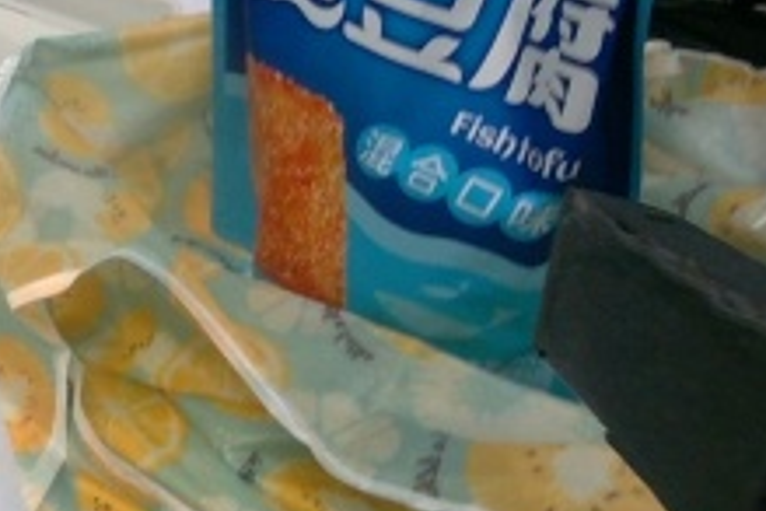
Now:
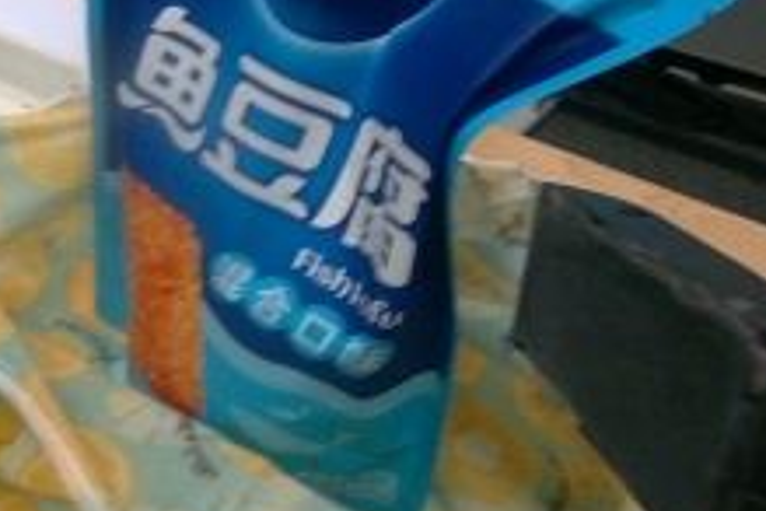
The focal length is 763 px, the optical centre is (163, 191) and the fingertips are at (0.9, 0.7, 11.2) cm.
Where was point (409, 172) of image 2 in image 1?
[590, 4]
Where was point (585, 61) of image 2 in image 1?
out of view
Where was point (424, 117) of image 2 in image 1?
out of view
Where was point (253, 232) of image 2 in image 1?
[405, 101]
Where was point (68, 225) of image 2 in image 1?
[179, 144]
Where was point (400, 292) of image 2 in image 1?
[578, 138]
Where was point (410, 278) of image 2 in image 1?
[591, 120]
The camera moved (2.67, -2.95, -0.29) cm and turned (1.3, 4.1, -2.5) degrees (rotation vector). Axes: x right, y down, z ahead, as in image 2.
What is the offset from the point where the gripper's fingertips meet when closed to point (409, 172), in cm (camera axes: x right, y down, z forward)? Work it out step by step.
Same point in image 1: (590, 4)
Lens distortion: small
With the camera's turn undone = (590, 4) rotated by (-1.3, -4.1, 2.5) degrees = (526, 46)
Disparity in y = 46 - 172 = -126 px
Pixels from centre = 46 - 191 = -145 px
Depth = (focal length * move down - pixels from centre * move ahead) / disparity = (763 * (-2.95) - (-145) * (-0.29)) / (-126) = (-2250.85 - 42.05) / (-126) = -2292.9 / (-126) = 18.2 cm
Right of the camera = (x - centre x) * depth / focal length = (409 - 163) * 18.2 / 763 = 5.9 cm
Down from the camera = (y - centre y) * depth / focal length = (172 - 191) * 18.2 / 763 = -0.5 cm
From the fingertips = (right, down, depth) - fingertips = (5.9, -0.5, 18.2) - (0.9, 0.7, 11.2) = (5.0, -1.2, 7.0) cm
Between the fingers? no
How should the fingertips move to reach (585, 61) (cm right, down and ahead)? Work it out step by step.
Same point in image 1: out of view, so can't triangulate
Depth: about 15.8 cm
Right of the camera = (x - centre x) * depth / focal length = (585 - 163) * 15.8 / 763 = 8.7 cm
Down from the camera = (y - centre y) * depth / focal length = (61 - 191) * 15.8 / 763 = -2.7 cm
From the fingertips = (right, down, depth) - fingertips = (8.7, -2.7, 15.8) - (0.9, 0.7, 11.2) = (7.8, -3.4, 4.6) cm
Between the fingers? no
